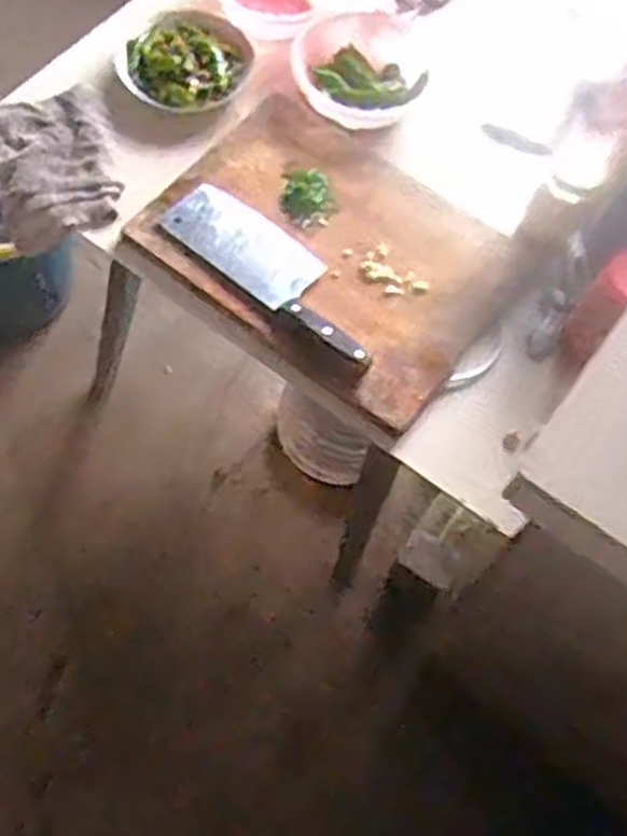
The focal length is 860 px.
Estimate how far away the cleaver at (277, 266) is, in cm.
95.7
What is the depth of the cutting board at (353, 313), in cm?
99.8
